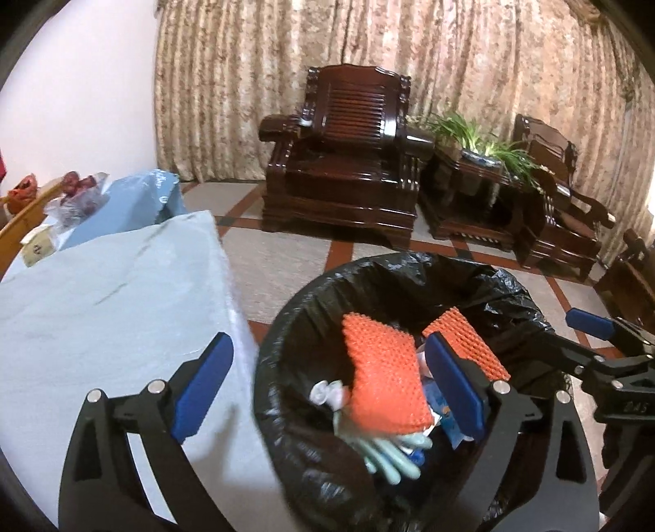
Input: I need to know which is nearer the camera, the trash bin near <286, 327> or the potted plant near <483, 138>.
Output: The trash bin
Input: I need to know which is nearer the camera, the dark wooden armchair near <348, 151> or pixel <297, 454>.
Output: Pixel <297, 454>
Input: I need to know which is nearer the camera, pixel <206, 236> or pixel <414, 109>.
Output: Pixel <206, 236>
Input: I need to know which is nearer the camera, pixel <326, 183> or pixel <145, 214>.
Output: Pixel <145, 214>
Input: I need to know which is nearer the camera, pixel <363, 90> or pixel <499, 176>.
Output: Pixel <499, 176>
